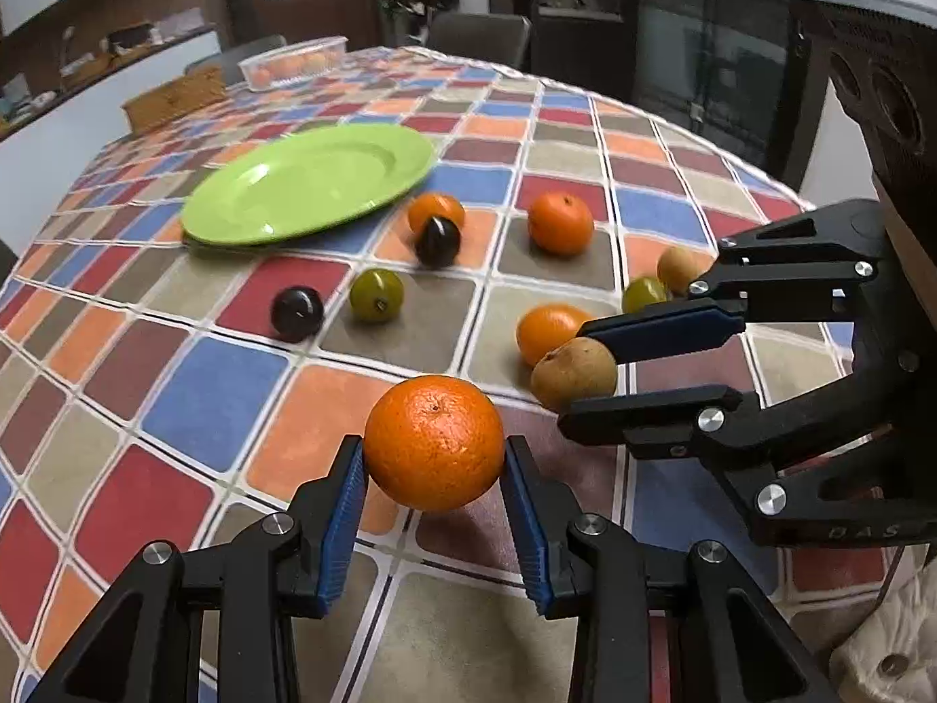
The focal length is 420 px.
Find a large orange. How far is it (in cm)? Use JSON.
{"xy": [432, 437], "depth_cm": 10.4}
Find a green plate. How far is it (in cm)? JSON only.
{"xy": [315, 180], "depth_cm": 33.1}
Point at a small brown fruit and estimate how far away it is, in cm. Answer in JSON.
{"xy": [579, 370], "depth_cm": 12.3}
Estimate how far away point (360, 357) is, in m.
0.20
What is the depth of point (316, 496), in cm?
9.1
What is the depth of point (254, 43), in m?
1.02
